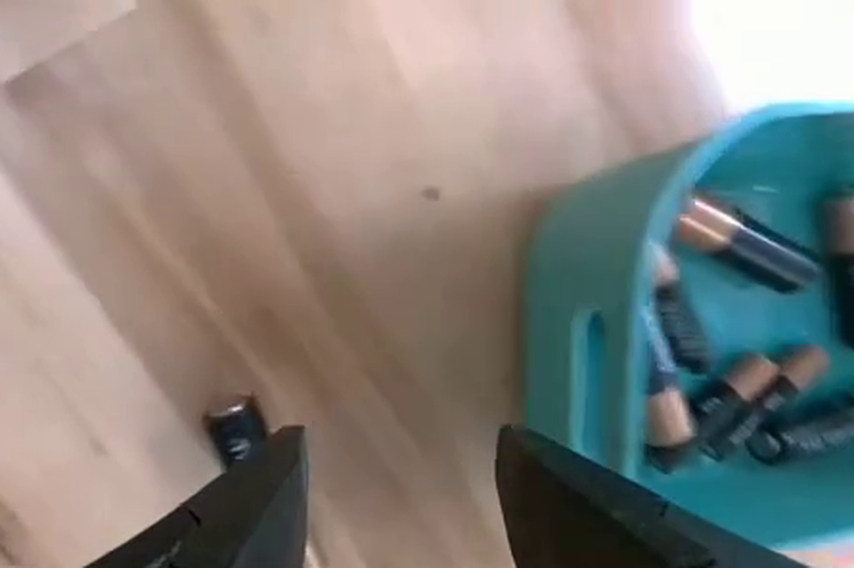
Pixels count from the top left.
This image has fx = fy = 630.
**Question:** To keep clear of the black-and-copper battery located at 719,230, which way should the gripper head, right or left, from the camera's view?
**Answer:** left

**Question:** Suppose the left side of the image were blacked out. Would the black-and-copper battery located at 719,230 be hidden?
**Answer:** no

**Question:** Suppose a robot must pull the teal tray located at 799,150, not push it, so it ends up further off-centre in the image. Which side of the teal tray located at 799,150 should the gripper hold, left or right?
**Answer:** right

